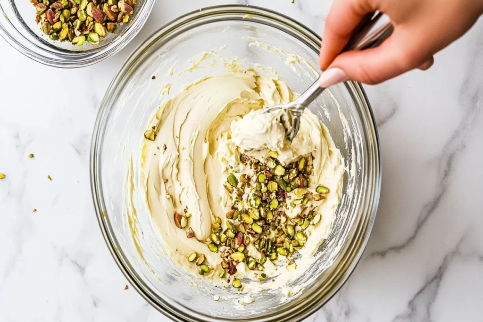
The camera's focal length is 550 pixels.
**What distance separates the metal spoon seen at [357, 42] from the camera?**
Roughly 15.8 inches.

